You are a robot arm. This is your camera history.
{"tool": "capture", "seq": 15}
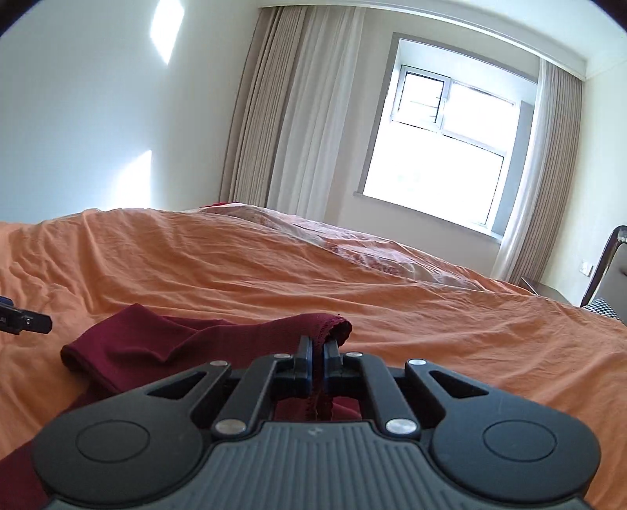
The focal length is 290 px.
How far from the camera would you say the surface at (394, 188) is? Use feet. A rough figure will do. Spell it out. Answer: Ten feet
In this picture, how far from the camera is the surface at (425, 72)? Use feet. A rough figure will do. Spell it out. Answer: Eight feet
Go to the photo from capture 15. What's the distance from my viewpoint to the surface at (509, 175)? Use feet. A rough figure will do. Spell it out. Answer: Eight feet
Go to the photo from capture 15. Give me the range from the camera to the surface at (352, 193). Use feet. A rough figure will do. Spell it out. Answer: Eight feet
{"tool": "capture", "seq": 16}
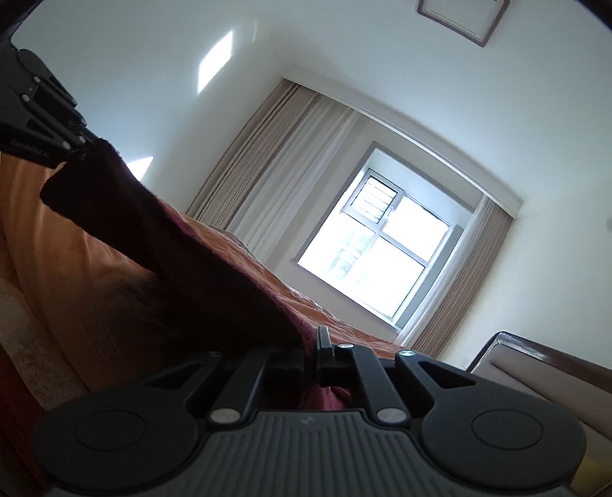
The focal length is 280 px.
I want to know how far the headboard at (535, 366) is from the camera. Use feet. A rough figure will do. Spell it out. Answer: Four feet
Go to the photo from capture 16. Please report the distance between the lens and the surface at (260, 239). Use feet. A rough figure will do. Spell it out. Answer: Ten feet
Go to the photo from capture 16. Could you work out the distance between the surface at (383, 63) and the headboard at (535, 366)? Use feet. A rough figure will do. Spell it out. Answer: Nine feet
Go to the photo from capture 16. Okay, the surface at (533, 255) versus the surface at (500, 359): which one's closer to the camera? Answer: The surface at (500, 359)
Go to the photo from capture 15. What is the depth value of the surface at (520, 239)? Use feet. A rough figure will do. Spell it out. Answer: Seven feet
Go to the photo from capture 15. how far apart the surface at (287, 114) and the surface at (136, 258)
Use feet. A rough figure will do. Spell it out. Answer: Eight feet
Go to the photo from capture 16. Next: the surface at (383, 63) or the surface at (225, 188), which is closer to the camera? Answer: The surface at (383, 63)
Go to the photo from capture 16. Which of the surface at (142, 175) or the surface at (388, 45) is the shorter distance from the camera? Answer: The surface at (388, 45)
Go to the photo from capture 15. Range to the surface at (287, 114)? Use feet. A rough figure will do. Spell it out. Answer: Eight feet
